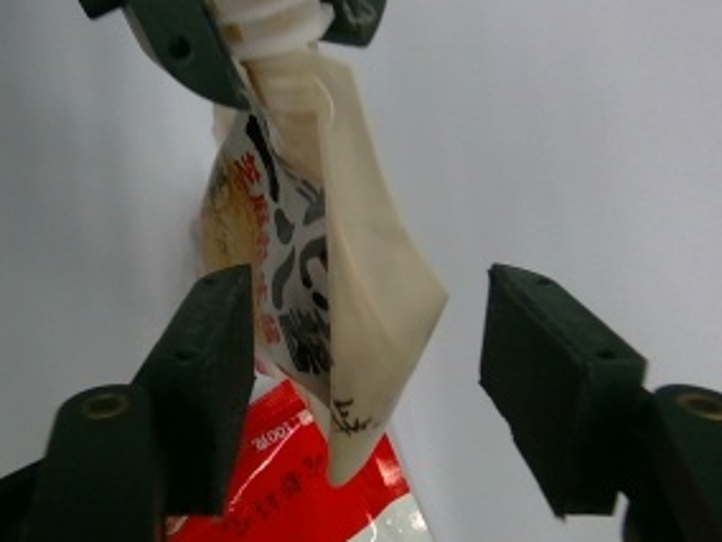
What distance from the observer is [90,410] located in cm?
6.5

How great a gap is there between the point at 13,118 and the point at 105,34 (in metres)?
0.054

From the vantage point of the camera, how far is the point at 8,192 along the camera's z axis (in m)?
0.213

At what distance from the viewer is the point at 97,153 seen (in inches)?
8.86

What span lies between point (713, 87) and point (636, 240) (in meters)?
0.106

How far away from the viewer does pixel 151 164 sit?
0.230 meters

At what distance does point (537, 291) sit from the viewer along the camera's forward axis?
0.089 metres

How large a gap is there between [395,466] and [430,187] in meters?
0.126

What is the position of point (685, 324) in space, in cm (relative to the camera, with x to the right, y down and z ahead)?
(15.9, 2.6, 28.3)

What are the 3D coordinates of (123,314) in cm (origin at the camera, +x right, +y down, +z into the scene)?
(-9.6, 1.7, 21.7)

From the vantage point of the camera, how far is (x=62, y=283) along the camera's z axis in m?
0.213

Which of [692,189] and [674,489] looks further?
[692,189]

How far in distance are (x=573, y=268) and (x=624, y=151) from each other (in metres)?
0.071

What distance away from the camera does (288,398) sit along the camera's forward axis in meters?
0.218

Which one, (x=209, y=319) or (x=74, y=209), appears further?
(x=74, y=209)

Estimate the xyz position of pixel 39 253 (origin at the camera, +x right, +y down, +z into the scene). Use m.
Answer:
(-0.129, -0.007, 0.212)

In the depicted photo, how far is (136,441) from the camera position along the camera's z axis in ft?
0.197

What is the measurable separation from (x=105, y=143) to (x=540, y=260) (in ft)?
0.667

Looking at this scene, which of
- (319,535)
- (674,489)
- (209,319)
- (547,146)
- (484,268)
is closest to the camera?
(674,489)

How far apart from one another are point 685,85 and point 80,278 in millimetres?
321

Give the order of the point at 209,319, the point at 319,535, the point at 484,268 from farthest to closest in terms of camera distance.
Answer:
the point at 484,268, the point at 319,535, the point at 209,319

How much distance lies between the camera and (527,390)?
0.281 feet
